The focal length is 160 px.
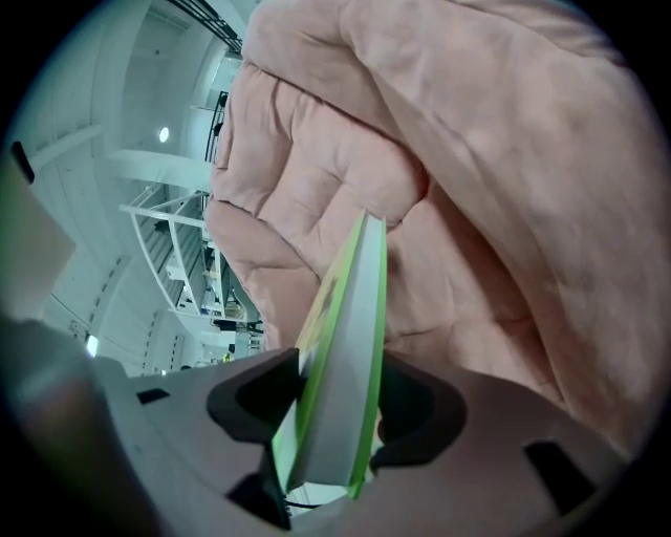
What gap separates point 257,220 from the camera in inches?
16.56

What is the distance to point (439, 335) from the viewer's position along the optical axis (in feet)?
0.61

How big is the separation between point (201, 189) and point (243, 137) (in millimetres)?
1488

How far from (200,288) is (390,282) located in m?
2.76

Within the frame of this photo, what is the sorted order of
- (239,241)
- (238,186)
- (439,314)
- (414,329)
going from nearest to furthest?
1. (439,314)
2. (414,329)
3. (238,186)
4. (239,241)

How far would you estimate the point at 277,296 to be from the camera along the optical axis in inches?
14.74

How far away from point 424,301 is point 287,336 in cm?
27.7

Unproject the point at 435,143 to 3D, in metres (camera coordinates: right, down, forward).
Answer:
(0.074, -0.096, 0.088)

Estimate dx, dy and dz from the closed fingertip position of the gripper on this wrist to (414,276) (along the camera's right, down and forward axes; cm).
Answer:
(12.5, -4.6, 12.1)

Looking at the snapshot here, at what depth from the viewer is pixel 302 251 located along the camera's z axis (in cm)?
40.7

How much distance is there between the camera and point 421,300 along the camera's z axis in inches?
8.57

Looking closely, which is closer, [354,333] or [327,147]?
[354,333]

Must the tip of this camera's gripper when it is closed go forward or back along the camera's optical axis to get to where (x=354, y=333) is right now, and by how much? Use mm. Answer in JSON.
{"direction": "back", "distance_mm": 20}

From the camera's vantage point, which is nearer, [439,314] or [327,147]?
[439,314]

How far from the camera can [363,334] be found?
8.7 centimetres

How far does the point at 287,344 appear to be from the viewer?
314 millimetres

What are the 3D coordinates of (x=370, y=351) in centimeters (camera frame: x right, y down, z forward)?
(1.8, 4.4, 8.1)

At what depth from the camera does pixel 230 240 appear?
404 millimetres

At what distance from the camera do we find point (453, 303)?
17.3cm

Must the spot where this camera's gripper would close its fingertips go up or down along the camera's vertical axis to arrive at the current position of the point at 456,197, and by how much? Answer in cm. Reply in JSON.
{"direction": "up", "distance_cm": 12.1}

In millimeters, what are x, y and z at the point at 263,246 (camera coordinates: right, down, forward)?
(-201, -68, 410)

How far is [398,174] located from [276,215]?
0.993ft

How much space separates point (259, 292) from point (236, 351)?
248.0 cm

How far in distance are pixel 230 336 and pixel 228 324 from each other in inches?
15.58

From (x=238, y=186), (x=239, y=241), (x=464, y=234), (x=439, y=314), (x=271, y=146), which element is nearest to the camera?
(x=464, y=234)

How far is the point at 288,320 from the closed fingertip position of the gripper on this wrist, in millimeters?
265

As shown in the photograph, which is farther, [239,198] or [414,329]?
[239,198]
